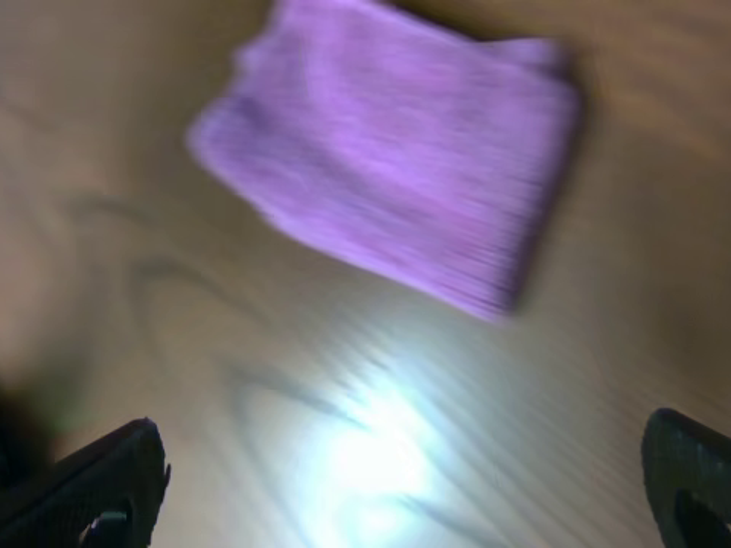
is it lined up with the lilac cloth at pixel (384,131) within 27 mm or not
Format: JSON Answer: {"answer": false}
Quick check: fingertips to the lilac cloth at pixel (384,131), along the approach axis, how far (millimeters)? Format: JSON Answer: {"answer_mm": 147}
